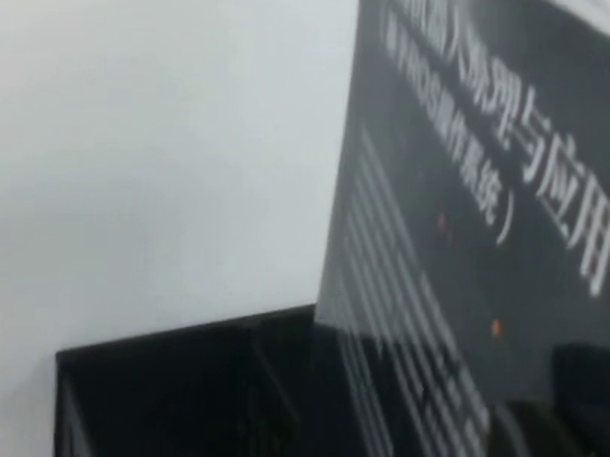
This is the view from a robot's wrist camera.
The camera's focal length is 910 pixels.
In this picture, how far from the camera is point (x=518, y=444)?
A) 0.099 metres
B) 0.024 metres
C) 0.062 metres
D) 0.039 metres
A
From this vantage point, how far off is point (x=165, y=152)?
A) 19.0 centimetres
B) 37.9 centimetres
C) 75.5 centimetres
B
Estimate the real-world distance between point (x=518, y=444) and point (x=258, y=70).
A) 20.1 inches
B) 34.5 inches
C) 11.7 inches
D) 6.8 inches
C
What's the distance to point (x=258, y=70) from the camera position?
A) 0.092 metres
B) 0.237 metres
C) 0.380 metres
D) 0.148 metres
C
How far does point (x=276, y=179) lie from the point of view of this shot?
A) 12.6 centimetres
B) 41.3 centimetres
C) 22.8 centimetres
B
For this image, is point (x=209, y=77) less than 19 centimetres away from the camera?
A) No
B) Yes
A
